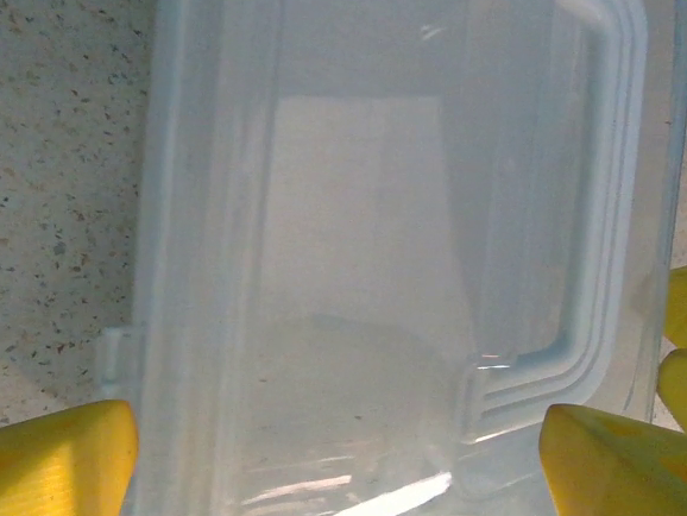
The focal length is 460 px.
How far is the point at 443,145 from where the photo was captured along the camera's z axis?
249mm

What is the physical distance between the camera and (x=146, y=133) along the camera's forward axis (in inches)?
7.26

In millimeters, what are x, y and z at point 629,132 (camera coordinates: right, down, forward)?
(191, -84, 311)

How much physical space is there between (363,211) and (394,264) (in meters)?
0.033

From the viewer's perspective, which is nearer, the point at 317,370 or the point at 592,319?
the point at 317,370

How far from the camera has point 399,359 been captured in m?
0.243

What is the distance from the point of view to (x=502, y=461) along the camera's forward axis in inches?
11.00

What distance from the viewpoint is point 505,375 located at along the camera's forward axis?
278 millimetres

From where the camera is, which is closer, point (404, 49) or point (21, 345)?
point (21, 345)

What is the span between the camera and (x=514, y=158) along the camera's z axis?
0.274 meters

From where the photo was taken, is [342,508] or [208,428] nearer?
[208,428]

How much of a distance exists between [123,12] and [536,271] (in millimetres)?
257

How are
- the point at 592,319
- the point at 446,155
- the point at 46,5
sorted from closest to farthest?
the point at 46,5, the point at 446,155, the point at 592,319

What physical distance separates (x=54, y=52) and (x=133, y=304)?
0.329 feet

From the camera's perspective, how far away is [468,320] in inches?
10.43

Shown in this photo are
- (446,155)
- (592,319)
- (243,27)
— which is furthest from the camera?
(592,319)

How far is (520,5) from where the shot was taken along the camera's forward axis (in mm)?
267

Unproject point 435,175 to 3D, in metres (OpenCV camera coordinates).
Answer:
(0.049, -0.044, 0.248)

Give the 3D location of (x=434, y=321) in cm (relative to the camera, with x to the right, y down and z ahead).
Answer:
(4.9, 3.5, 25.3)

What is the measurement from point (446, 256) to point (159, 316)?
0.492ft

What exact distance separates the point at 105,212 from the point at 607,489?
0.180m

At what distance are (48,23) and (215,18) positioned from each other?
0.204ft

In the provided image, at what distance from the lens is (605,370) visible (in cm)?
31.5
